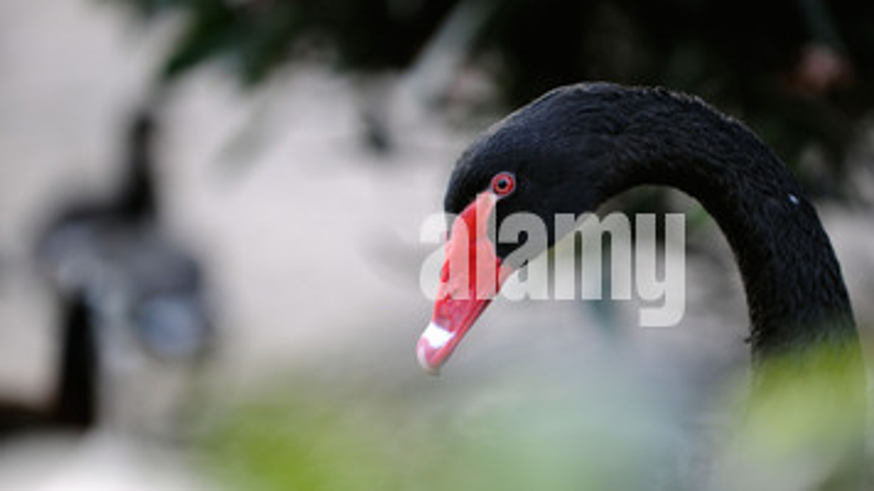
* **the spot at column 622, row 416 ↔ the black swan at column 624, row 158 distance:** 258 mm
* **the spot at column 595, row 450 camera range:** 615 mm
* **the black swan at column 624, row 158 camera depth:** 866 mm
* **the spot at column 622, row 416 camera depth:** 624 mm
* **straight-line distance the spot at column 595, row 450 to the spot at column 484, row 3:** 719 mm
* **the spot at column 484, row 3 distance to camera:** 1298 mm
